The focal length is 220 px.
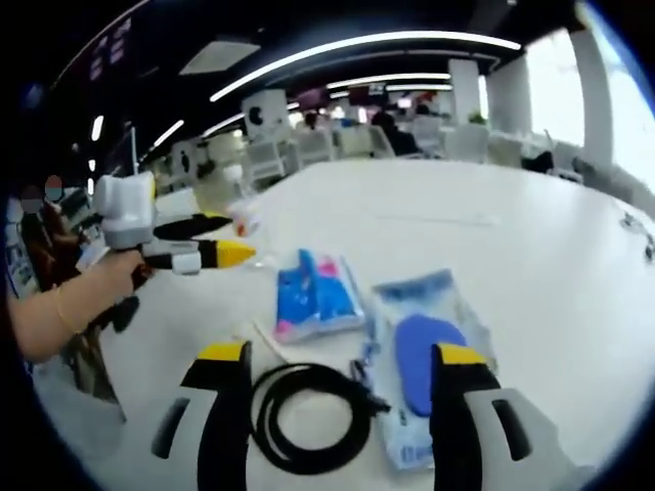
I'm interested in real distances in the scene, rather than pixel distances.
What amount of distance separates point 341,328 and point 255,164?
118.02 inches

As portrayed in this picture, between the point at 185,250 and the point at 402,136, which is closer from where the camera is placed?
the point at 185,250

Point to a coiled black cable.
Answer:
[307,414]

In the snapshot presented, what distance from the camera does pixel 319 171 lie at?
0.906m

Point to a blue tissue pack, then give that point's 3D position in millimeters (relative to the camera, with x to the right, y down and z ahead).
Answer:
(315, 297), at (-25, 56, 248)

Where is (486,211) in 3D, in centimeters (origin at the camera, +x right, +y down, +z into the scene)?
(34.0, -8.7, 40.5)

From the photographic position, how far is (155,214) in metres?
0.170

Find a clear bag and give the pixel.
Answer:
(425, 358)

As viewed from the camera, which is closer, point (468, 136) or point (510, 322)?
point (510, 322)

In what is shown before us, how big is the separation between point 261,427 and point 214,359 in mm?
127

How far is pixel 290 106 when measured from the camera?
4514 mm

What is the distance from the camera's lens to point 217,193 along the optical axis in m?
4.106

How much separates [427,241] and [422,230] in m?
0.039

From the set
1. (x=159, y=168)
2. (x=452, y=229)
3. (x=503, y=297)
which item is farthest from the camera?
(x=159, y=168)

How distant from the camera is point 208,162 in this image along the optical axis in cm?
440.2

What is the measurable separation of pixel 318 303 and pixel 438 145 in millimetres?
2869

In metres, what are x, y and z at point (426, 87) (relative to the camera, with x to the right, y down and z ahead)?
(2.223, -4.038, 3.961)

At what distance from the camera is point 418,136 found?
2316mm

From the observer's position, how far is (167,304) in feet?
1.032

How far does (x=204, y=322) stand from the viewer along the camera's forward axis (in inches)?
10.64
